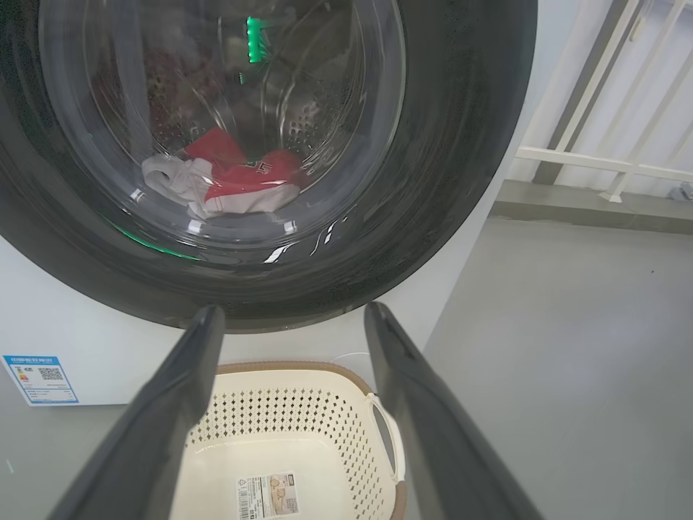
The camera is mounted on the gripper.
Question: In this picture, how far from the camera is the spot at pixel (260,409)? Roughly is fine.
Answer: 51cm

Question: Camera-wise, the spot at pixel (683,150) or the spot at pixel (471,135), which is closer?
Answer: the spot at pixel (471,135)

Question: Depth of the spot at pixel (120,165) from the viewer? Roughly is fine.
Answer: 36cm

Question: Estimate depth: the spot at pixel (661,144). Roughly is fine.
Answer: 155cm

